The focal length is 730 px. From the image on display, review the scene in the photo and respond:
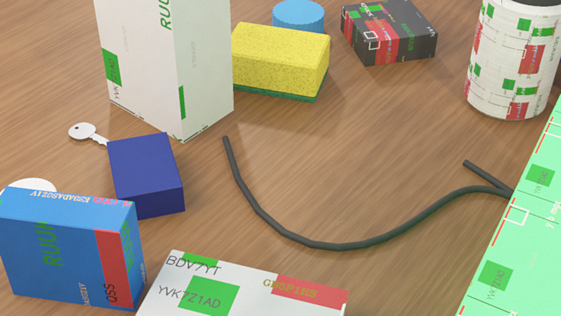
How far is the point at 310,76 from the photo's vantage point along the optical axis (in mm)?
663

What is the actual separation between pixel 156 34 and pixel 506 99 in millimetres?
311

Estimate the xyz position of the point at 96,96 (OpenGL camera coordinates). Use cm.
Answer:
(-17.4, 5.8, -68.6)

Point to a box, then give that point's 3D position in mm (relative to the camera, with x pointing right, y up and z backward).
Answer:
(72, 248), at (-132, -57, -461)

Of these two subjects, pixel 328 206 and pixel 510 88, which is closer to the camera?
pixel 328 206

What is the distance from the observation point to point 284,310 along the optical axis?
46.8 cm

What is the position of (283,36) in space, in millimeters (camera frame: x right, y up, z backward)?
(3, 117, -696)

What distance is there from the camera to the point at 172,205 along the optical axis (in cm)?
56.1

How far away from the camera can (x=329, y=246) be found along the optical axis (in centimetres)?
53.6

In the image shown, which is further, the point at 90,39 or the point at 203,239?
the point at 90,39

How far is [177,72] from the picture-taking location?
0.59 metres

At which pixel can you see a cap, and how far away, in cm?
(298, 15), 76.3 cm

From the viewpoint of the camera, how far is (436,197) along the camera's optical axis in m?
0.59

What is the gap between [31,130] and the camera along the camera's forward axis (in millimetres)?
646

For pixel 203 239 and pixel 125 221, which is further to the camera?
pixel 203 239

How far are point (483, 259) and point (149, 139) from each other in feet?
1.19

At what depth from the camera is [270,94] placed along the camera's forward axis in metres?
0.69

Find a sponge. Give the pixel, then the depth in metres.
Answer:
(279, 61), 0.663 metres

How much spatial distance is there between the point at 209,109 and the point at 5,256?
229 millimetres

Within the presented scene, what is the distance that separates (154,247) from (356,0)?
1.407ft
